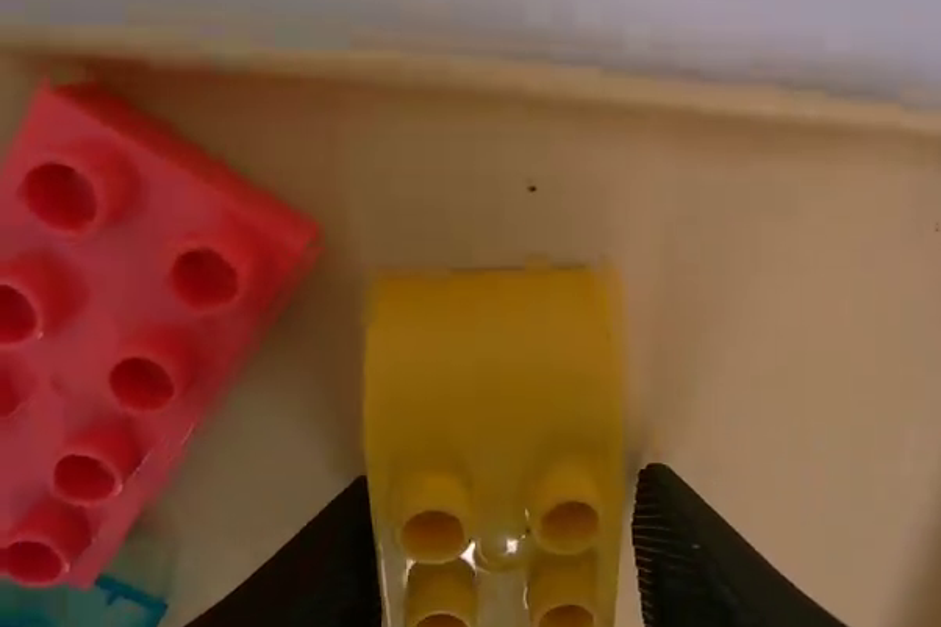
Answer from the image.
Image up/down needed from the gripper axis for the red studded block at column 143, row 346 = up
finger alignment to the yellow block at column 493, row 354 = left by 0.3 cm, up by 3.6 cm
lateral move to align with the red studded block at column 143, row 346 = left by 4.2 cm
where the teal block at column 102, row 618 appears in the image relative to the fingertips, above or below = below
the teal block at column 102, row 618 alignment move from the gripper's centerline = left by 6.5 cm, down by 1.6 cm
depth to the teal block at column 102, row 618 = 9.5 cm
